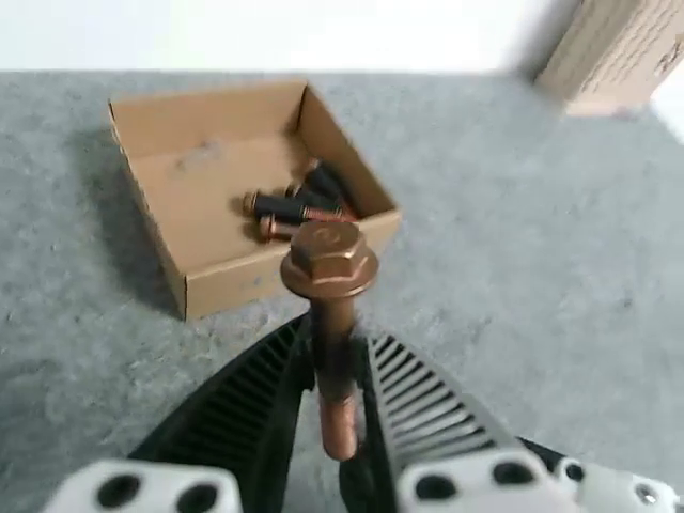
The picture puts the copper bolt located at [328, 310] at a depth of 0.109 m.
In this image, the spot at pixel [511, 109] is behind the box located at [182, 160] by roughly 0.179 m.
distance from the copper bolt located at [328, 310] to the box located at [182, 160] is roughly 0.303 m
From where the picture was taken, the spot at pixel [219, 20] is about 0.421 m away.
